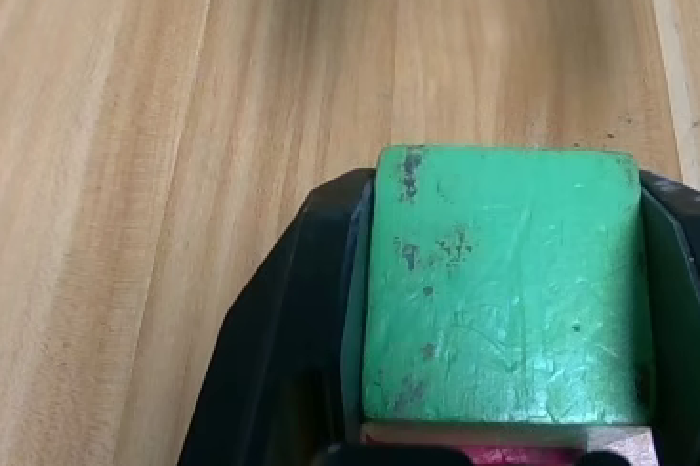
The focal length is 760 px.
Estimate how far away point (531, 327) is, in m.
0.100
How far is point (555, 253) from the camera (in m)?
0.105
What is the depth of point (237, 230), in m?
0.193
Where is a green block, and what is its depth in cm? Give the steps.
Pixel: (508, 312)
Opposite edges: (506, 422), (511, 149)
Size in pixels = sqrt((511 - 506)**2 + (422 - 149)**2) = 273 px
Real size ~ 3.8 cm
Distance = focal length * real size / size in pixels = 760 * 3.8 / 273 = 10.6 cm
